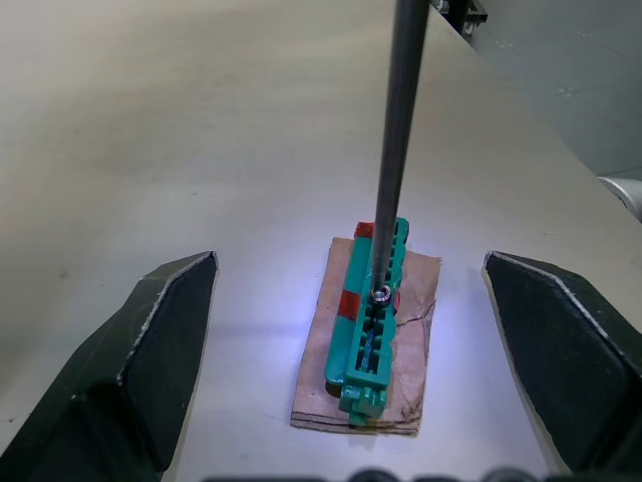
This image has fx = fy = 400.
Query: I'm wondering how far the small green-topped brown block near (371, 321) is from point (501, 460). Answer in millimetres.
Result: 37 mm
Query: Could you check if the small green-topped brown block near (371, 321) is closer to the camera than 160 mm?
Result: Yes
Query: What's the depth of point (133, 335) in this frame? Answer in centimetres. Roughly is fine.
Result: 6 cm
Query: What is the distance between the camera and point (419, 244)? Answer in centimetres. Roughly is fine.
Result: 11 cm
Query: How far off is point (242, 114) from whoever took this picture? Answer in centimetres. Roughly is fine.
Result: 16 cm
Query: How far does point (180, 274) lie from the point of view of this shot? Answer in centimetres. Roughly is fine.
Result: 8 cm
